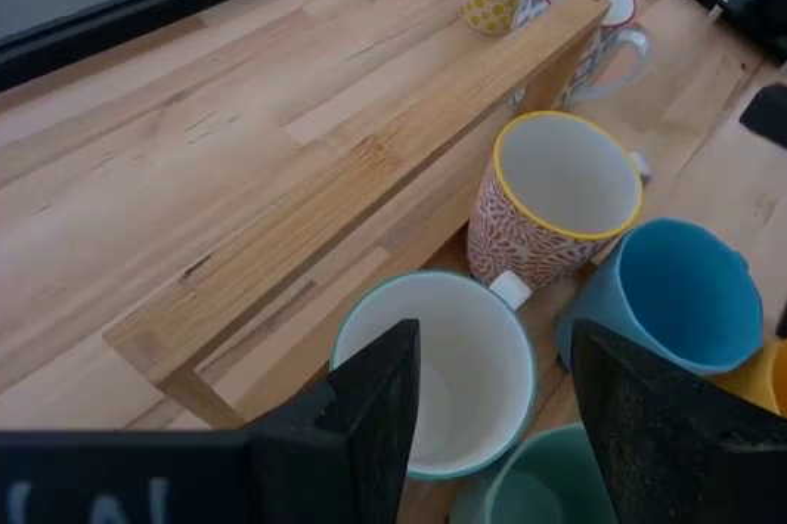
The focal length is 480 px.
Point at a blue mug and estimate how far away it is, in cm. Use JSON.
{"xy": [678, 295], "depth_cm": 29.8}
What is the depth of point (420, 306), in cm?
21.3
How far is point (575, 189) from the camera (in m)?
0.283
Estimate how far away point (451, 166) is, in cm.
38.3
